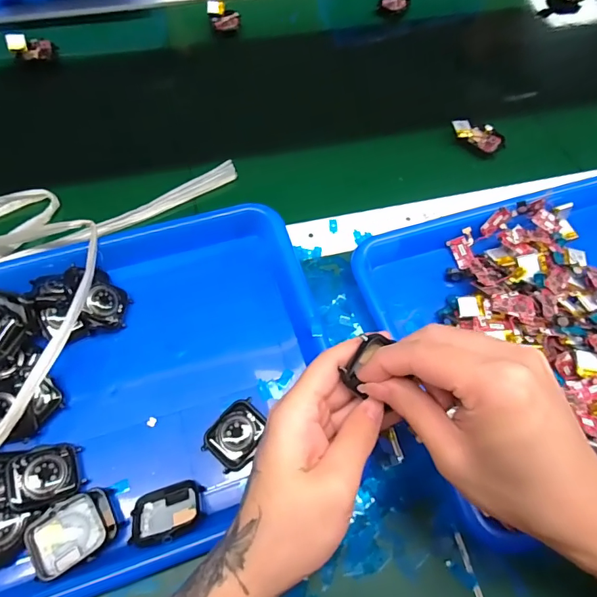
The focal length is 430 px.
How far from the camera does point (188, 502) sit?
0.994 feet

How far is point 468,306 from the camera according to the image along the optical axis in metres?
0.358

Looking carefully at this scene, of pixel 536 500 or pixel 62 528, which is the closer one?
pixel 536 500

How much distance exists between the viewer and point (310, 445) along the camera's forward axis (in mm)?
229

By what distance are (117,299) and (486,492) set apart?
291 millimetres

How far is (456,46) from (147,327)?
3.488ft

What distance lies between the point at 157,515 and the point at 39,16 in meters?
0.622

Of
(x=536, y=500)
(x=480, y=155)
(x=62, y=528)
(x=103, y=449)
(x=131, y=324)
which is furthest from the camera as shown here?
(x=480, y=155)

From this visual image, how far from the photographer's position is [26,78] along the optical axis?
0.861 meters

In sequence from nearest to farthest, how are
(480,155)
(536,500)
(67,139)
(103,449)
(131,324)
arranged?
1. (536,500)
2. (103,449)
3. (131,324)
4. (480,155)
5. (67,139)

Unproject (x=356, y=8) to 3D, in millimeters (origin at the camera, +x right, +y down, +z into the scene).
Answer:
(79, -396, 576)

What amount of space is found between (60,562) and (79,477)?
50 millimetres

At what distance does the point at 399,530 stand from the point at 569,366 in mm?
174

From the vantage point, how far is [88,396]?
33.6 centimetres

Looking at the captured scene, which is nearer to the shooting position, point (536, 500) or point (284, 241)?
point (536, 500)

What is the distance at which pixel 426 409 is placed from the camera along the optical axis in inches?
9.18

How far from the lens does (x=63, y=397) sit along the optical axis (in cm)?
32.5

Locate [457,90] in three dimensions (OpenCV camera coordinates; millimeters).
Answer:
(412, -540, 1106)

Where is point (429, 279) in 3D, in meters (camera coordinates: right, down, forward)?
(0.118, -0.018, 0.389)

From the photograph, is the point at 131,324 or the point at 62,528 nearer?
the point at 62,528

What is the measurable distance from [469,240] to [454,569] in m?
0.259

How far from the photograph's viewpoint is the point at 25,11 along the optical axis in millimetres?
538

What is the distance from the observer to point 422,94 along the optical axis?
1077mm
